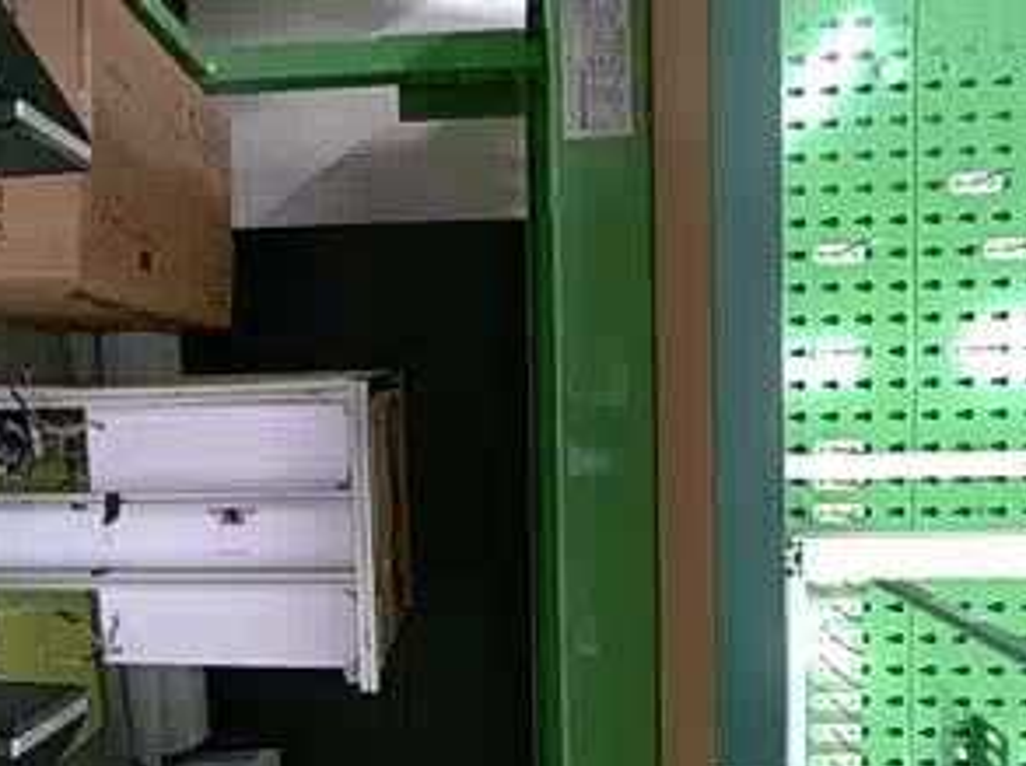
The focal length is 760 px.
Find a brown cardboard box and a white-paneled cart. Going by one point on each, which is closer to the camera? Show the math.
Brown cardboard box: at (92, 250), depth ~ 74.8 cm
White-paneled cart: at (197, 498), depth ~ 88.0 cm
Compare the depths: 74.8 < 88.0
Answer: brown cardboard box
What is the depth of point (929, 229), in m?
1.138
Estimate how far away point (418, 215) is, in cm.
131.5
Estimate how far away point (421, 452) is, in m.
1.242
